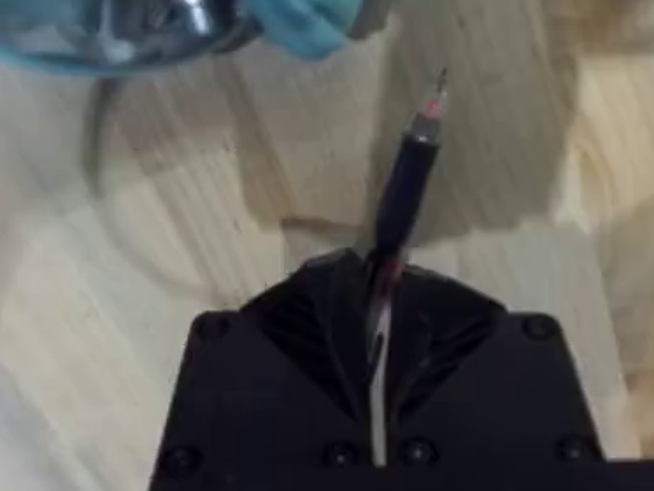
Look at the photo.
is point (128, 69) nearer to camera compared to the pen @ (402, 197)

Yes.

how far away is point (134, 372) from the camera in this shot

Around 26.0 cm.

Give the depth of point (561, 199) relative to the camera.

Looks like 20.6 cm.

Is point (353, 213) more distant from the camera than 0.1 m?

Yes.

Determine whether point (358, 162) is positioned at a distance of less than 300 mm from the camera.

Yes.

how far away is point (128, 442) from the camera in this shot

Maybe 27.8 cm.

